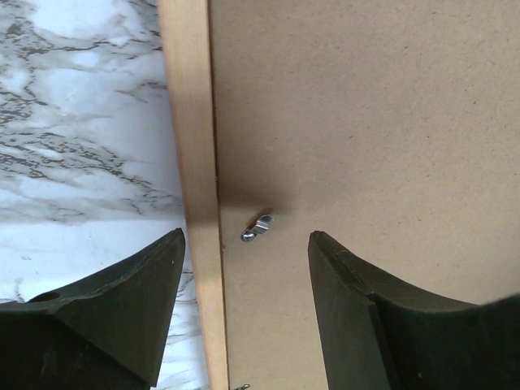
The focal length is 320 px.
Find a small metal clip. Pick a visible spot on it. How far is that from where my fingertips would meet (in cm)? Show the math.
Where the fingertips would meet: pixel (248, 239), depth ≈ 14.9 cm
Small metal clip: pixel (264, 221), depth ≈ 17.0 cm
Forward = object depth - fingertip depth = 17.0 - 14.9 = 2.1 cm
Right of the fingertips ≈ 0.8 cm
Down from the fingertips ≈ -0.7 cm
Distance = √(forward² + right² + down²) = √(2.1² + 0.8² + (-0.7)²) = 2.4 cm
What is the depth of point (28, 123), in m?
0.12
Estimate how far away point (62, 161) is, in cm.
13.0
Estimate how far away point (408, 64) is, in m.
0.13
